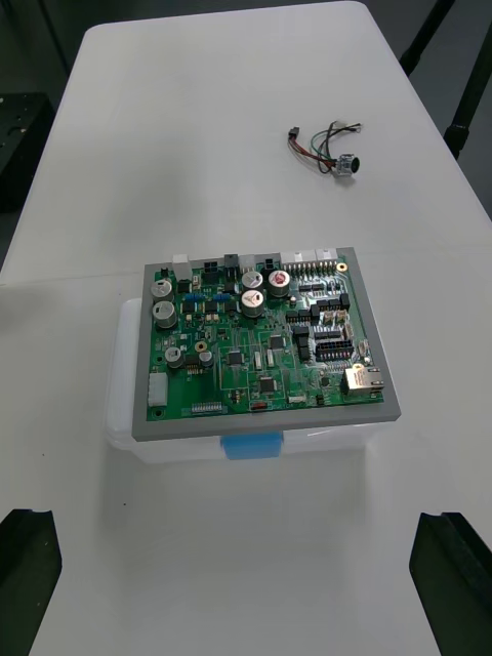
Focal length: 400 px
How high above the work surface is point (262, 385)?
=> 148 millimetres
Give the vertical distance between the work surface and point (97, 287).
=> 0 millimetres
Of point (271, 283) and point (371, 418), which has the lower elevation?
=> point (371, 418)
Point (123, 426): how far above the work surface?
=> 117 millimetres
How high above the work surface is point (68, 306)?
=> 0 millimetres
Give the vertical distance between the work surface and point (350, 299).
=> 151 millimetres
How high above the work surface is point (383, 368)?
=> 150 millimetres
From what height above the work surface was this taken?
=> 422 millimetres
